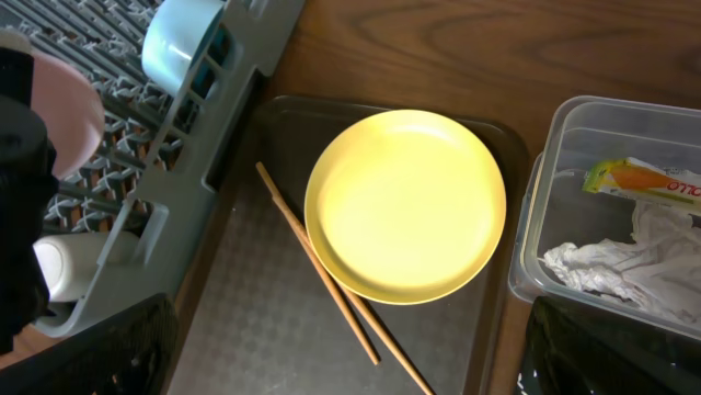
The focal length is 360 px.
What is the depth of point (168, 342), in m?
0.095
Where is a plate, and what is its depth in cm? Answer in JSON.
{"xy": [405, 201], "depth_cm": 34.8}
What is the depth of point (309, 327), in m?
0.337
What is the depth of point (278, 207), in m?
0.380
